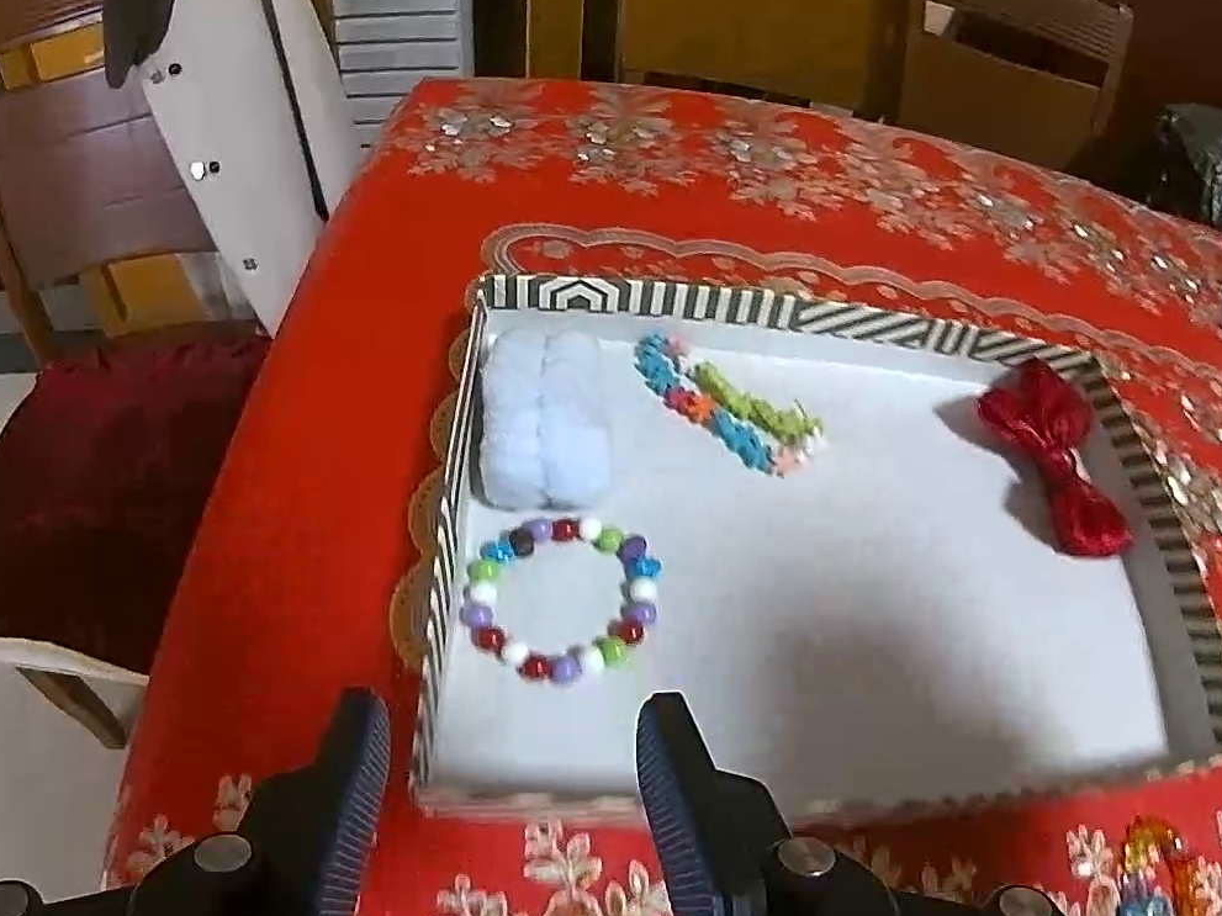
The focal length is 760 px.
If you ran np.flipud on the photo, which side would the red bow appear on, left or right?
right
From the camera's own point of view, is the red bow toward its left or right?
right
